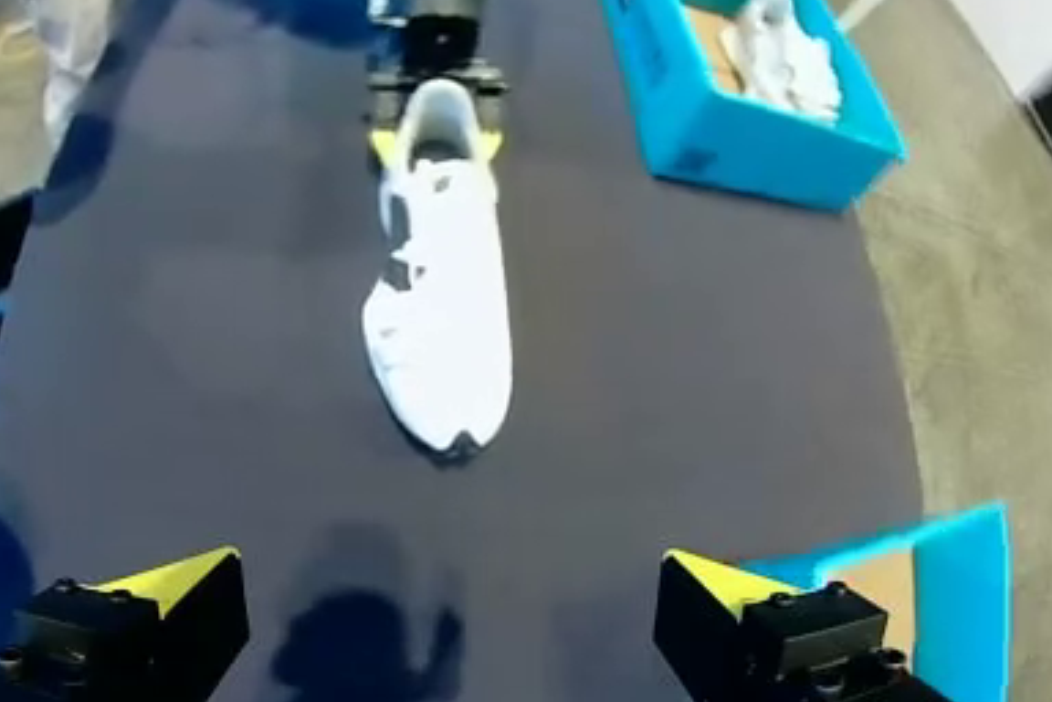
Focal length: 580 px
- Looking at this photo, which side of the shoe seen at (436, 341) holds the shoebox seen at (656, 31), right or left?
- right
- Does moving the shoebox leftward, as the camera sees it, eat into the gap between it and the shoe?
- yes
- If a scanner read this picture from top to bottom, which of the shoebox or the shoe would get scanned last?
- the shoe
